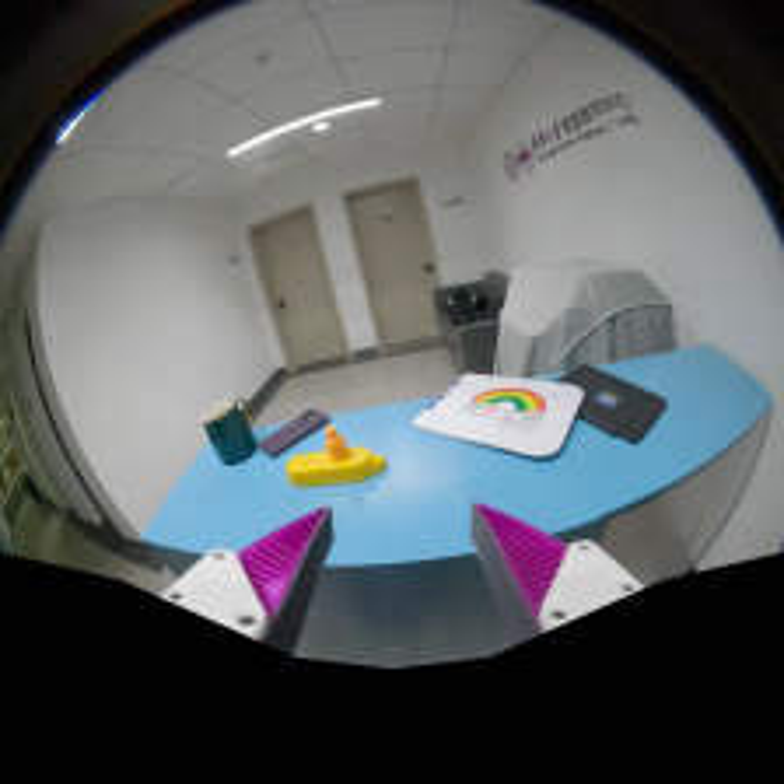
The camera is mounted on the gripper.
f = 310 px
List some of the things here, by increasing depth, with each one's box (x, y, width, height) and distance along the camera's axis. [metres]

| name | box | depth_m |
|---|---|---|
| black notebook | [556, 364, 112, 80] | 0.462 |
| yellow toy boat | [287, 427, 98, 59] | 0.474 |
| white rainbow drawing board | [413, 374, 171, 84] | 0.517 |
| green mug | [203, 399, 53, 67] | 0.567 |
| dark purple smartphone | [259, 410, 70, 48] | 0.673 |
| gray cloth cover | [494, 259, 182, 119] | 0.798 |
| beige door | [346, 182, 95, 164] | 3.246 |
| beige door | [252, 210, 94, 158] | 3.638 |

